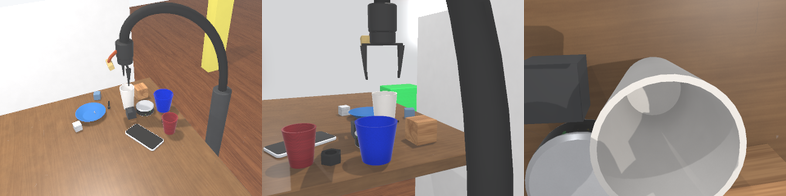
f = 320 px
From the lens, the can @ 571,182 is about 228mm away.
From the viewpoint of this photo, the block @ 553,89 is 204mm away.
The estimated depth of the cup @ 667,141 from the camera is 209mm.
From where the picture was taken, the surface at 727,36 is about 242mm away.
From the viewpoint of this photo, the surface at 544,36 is 233mm away.
